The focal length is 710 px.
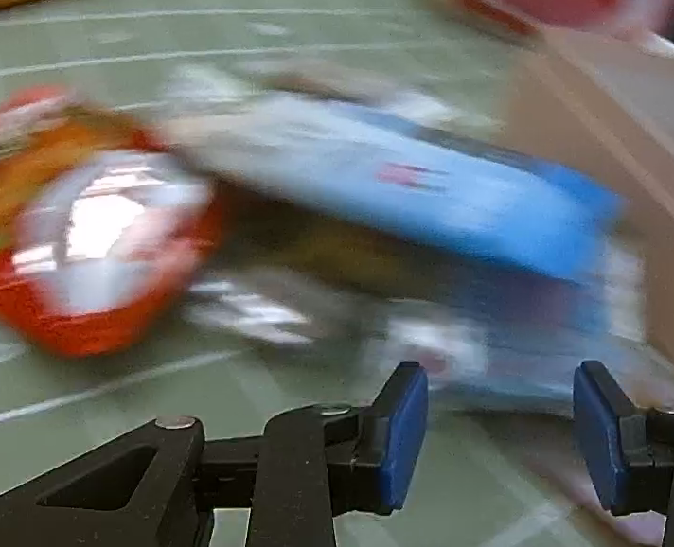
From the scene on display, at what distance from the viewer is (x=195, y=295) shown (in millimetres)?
234

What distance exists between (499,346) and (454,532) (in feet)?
0.185

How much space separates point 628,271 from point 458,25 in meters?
0.308

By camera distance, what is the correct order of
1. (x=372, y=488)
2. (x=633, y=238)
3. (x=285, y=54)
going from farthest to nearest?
(x=285, y=54) > (x=633, y=238) > (x=372, y=488)

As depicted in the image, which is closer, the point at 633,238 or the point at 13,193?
the point at 13,193

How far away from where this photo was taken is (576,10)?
481 millimetres

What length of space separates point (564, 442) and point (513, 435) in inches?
0.71

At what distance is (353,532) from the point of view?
0.185 metres

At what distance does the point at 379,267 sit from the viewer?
229mm

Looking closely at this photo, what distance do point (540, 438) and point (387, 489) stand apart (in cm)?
13.9

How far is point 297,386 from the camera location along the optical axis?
0.221 m

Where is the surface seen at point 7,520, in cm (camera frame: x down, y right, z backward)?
(2.9, -4.0, -7.4)

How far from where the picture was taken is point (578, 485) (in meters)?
0.209

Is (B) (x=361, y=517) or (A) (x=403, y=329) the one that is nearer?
(B) (x=361, y=517)

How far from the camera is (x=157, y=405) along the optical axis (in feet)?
0.667

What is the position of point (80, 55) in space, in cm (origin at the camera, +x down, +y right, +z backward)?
(-10.7, -13.7, -34.0)

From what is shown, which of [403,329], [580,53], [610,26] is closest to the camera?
[403,329]

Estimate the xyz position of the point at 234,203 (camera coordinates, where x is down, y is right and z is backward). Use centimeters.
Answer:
(-2.4, -3.7, -24.9)

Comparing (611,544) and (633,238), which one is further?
(633,238)

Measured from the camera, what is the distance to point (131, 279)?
0.211m

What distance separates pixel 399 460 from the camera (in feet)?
0.340

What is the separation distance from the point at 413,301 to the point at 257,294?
0.175ft

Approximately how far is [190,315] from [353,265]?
0.057m
